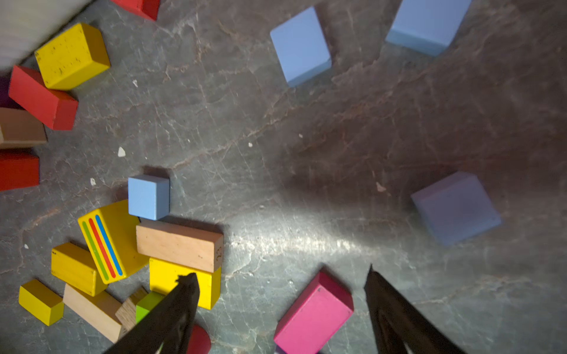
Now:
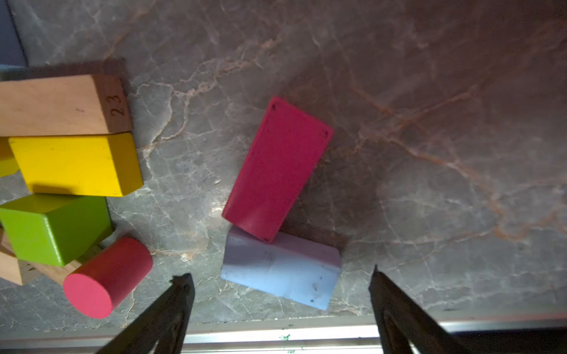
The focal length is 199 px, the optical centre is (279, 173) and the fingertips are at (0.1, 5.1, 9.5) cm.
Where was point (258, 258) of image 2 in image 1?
out of view
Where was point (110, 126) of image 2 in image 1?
[214, 268]
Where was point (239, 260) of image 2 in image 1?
out of view
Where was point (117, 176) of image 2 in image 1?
[211, 297]
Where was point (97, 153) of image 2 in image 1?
[203, 282]
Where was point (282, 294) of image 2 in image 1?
out of view
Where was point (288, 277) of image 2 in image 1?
out of view
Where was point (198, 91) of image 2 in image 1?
[270, 253]
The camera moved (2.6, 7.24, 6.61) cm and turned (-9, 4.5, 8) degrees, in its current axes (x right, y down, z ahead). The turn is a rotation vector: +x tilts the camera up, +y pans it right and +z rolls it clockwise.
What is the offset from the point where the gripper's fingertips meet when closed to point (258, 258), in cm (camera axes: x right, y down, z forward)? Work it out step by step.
In image 1: out of view, so can't triangulate
Depth by eye ≈ 10.4 cm
Right of the camera ≈ -1.1 cm
Down from the camera ≈ 4.1 cm
Offset = (right, down, depth) - fingertips = (-1.1, 4.1, 10.4) - (0.1, 5.1, 9.5) = (-1.2, -1.0, 0.9) cm
Would the fingertips close on that exact spot? maybe
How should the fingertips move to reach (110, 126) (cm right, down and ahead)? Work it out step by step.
In image 1: (214, 268)
Lens distortion: small, but non-square pixels can throw off triangulation
Depth by eye ≈ 9.4 cm
Right of the camera ≈ -8.1 cm
Down from the camera ≈ -2.1 cm
Offset = (right, down, depth) - fingertips = (-8.1, -2.1, 9.4) - (0.1, 5.1, 9.5) = (-8.2, -7.2, -0.1) cm
Would the fingertips close on that exact spot? no
